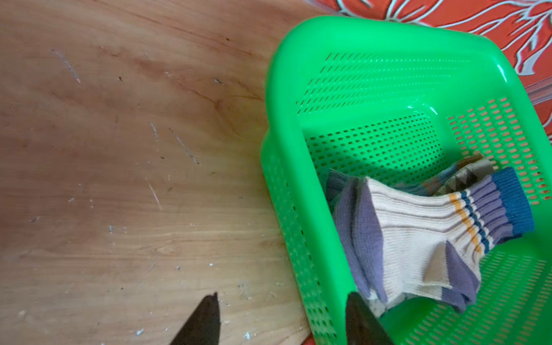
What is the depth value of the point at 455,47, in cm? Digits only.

25.2

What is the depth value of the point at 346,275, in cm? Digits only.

13.7

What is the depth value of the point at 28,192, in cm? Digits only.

14.8

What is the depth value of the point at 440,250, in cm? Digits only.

25.0

